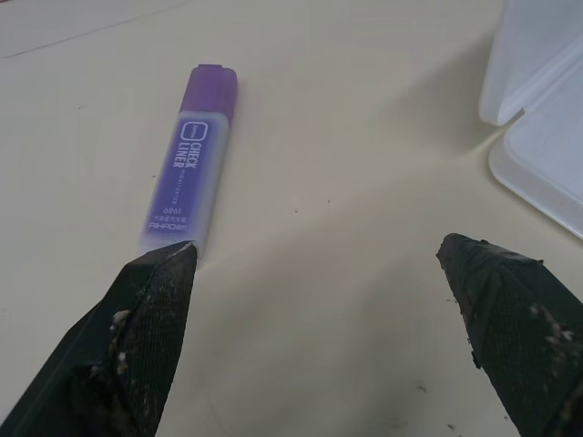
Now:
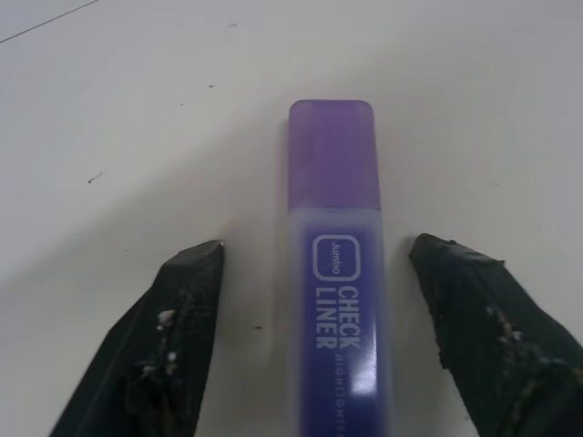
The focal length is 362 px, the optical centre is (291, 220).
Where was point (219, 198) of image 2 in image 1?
[147, 119]
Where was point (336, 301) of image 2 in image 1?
[188, 148]
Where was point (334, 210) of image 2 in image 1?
[199, 112]
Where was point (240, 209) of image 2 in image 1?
[158, 124]
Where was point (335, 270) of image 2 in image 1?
[192, 136]
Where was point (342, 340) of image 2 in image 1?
[186, 164]
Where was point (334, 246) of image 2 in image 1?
[194, 126]
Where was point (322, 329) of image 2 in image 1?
[177, 159]
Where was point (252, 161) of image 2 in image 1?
[171, 103]
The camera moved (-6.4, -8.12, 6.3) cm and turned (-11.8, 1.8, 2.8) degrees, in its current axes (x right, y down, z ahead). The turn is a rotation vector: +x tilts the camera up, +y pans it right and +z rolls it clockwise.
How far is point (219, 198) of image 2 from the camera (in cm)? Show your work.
Same point in image 1: (147, 119)
Lens distortion: small
Without the rotation = (147, 119) rotated by (11.8, -1.8, -2.8) degrees = (114, 39)
Parallax in y = 39 − 198 = -159 px
Pixels from centre = 39 − 220 = -181 px
Depth = (focal length × move down − pixels from centre × move ahead) ÷ parallax = (362 × (-8.12) − (-181) × 6.3) ÷ (-159) = (-2939.44 − (-1140.3)) ÷ (-159) = -1799.14 ÷ (-159) = 11.3 cm
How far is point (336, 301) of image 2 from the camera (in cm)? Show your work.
Same point in image 1: (188, 148)
Lens distortion: small
Without the rotation = (188, 148) rotated by (11.8, -1.8, -2.8) degrees = (163, 71)
Parallax in y = 71 − 301 = -230 px
Pixels from centre = 71 − 220 = -149 px
Depth = (focal length × move down − pixels from centre × move ahead) ÷ parallax = (362 × (-8.12) − (-149) × 6.3) ÷ (-230) = (-2939.44 − (-938.7)) ÷ (-230) = -2000.74 ÷ (-230) = 8.7 cm
